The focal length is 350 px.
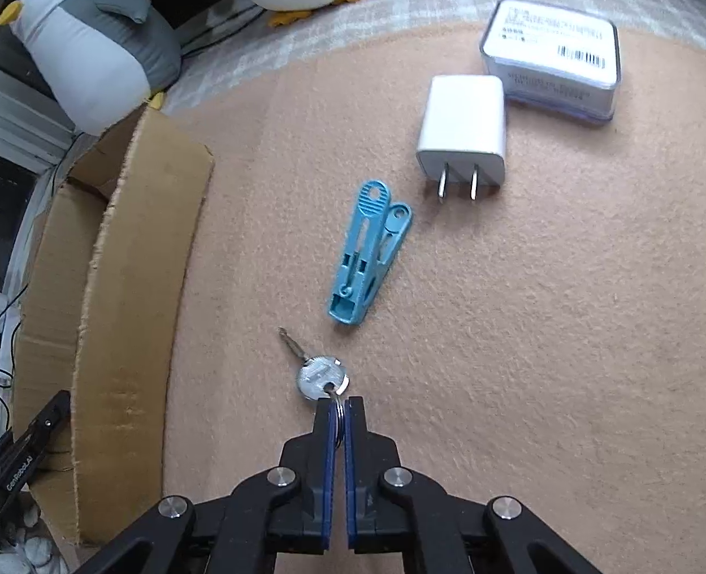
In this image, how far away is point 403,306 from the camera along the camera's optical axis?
137 millimetres

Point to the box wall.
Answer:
[133,320]

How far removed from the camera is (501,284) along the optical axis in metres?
0.12

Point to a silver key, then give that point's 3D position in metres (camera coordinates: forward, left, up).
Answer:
(317, 374), at (0.132, 0.014, -0.034)

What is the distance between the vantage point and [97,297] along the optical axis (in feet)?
0.43

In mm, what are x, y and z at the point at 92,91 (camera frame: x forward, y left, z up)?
(260, 281, 225)

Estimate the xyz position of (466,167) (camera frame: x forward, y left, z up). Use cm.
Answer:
(13.0, -4.6, 4.9)

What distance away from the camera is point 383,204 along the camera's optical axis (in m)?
0.12

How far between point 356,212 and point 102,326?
0.415ft

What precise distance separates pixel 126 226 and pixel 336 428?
0.456 ft

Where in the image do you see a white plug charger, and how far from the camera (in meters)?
(461, 130), 0.123 meters

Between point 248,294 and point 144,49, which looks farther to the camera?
point 144,49

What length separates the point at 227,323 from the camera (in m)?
0.17

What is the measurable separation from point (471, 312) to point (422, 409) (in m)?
0.04

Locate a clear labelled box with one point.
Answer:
(553, 57)

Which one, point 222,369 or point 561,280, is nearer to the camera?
point 561,280

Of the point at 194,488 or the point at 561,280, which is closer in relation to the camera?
the point at 561,280

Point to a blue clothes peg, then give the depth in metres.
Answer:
[366, 259], 0.128 metres

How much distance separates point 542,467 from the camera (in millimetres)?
99

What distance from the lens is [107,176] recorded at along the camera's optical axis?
235 mm

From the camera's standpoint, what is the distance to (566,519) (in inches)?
3.47

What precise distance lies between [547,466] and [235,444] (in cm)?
13.8
